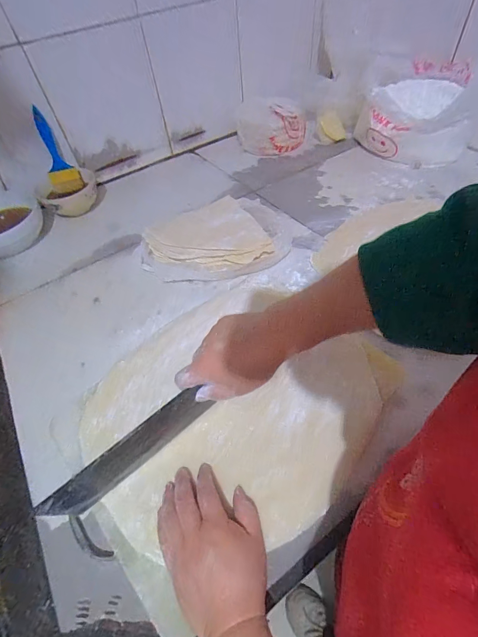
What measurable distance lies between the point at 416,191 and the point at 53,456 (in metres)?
0.825

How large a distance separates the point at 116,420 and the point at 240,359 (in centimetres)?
21.4

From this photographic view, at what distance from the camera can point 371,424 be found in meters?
0.391

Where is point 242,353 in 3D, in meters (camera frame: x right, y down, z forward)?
(0.003, 0.032, 0.298)

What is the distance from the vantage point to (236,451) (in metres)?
0.383

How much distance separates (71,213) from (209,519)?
27.92 inches

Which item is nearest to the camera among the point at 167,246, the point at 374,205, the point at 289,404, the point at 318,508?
the point at 318,508

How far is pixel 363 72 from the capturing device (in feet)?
2.917

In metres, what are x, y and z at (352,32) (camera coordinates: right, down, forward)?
(0.267, -0.671, 0.755)

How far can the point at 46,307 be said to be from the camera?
601mm

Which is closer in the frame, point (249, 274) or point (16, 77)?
point (249, 274)

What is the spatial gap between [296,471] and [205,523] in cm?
11.6

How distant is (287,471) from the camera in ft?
1.198

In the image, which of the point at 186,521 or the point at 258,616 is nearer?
the point at 258,616

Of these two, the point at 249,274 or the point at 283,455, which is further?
the point at 249,274

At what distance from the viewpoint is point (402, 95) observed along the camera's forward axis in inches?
29.33

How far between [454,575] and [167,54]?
3.703 ft

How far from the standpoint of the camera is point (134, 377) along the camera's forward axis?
45.5 cm

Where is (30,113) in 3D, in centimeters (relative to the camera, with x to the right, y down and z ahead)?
(-43.5, -42.7, 67.3)

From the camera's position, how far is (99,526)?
349mm

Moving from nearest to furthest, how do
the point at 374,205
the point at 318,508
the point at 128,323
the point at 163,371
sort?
the point at 318,508 < the point at 163,371 < the point at 128,323 < the point at 374,205

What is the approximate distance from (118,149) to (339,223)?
0.591 metres

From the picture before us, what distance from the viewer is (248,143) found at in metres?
0.879
